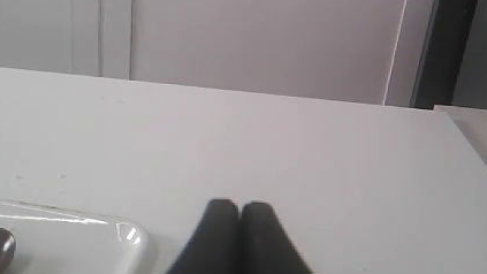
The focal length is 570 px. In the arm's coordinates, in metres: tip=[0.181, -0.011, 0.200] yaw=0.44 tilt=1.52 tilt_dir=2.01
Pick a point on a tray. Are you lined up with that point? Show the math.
Tray: pixel (122, 235)
Spot straight below the gripper: below the image
Offset right in the image ~ -0.081 m
Offset up in the image ~ 0.274 m
Image right, in the arm's axes = (cos(yaw), sin(yaw)) = (cos(0.44), sin(0.44)) = (0.905, 0.426)
Image up, in the arm's axes = (-sin(yaw), cos(yaw)) = (-0.426, 0.905)
Move = offset right * image right + offset up * image up = -0.081 * (0.905, 0.426) + 0.274 * (-0.426, 0.905) = (-0.190, 0.213) m
Goal = tip + move = (0.181, -0.011) + (-0.190, 0.213) = (-0.009, 0.202) m
Length of the move = sqrt((-0.190)**2 + 0.213**2) = 0.285 m
Lined up (within 0.02 m)? 0.285 >= 0.02, so no
